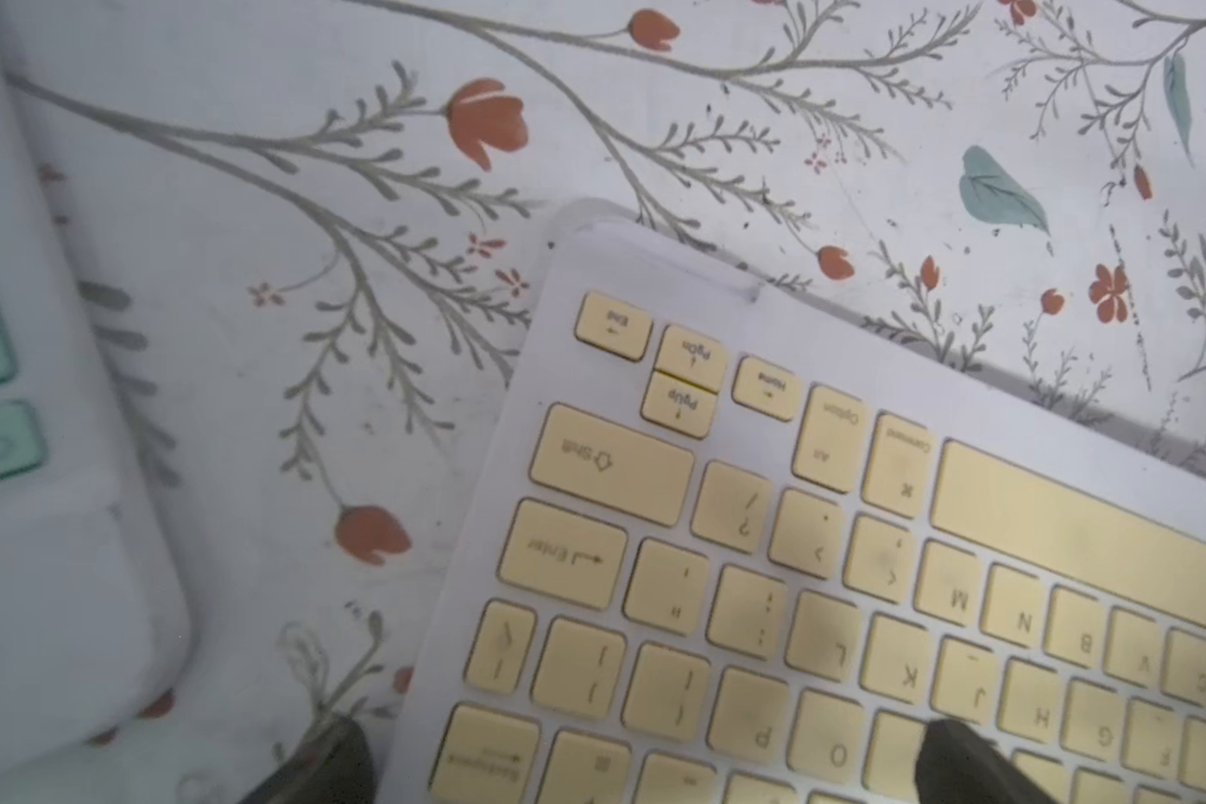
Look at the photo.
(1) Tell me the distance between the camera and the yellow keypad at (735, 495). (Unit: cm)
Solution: 11
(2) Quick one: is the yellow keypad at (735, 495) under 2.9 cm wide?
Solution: Yes.
